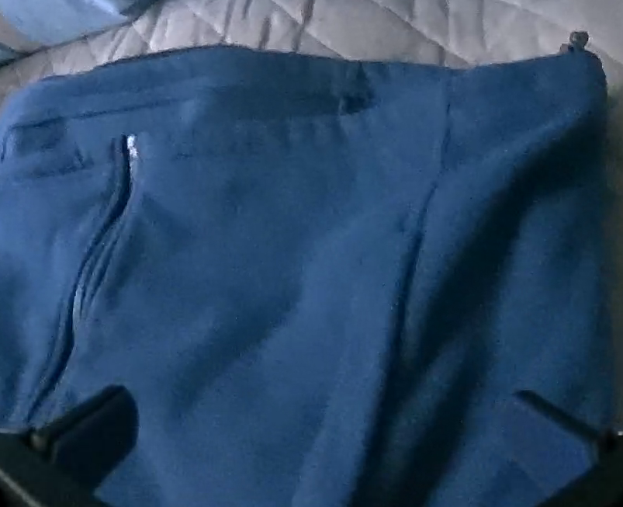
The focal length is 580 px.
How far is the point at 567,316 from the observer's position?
183mm

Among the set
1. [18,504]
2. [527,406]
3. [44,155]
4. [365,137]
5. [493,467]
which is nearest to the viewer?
[18,504]

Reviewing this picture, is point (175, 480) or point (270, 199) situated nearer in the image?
point (175, 480)

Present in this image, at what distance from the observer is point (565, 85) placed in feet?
0.734

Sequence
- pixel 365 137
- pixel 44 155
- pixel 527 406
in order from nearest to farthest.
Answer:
pixel 527 406 < pixel 365 137 < pixel 44 155

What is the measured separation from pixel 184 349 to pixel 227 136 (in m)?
0.122

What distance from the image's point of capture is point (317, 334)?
9.03 inches

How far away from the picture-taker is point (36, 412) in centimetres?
28.1

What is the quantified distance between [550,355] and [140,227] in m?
0.221

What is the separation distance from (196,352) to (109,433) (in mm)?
138

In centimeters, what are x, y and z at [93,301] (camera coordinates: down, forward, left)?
(2.5, 29.2, 11.6)

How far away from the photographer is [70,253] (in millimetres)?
325

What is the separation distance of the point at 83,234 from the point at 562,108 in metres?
0.267

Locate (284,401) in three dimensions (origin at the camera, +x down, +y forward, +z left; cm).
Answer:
(5.7, 22.0, 1.1)

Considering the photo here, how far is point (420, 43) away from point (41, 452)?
0.317m

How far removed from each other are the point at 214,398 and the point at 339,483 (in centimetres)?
7.5

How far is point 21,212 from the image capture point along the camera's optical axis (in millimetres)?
361

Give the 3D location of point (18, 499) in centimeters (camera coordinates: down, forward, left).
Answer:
(3.4, 6.8, 4.1)

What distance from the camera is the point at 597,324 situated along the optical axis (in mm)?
178

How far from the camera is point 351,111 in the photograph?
11.91 inches

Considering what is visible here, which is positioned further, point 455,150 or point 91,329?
point 91,329

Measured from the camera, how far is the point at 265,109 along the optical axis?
308mm
